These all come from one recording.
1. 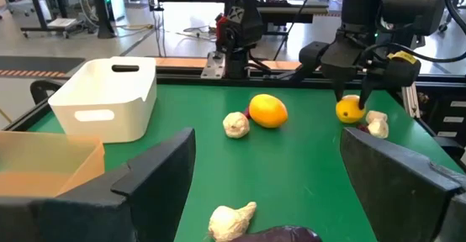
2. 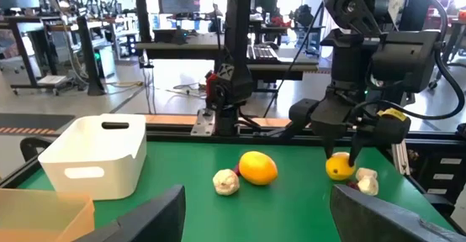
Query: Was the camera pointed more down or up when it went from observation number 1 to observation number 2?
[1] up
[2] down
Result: 1
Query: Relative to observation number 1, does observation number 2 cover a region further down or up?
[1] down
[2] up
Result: 2
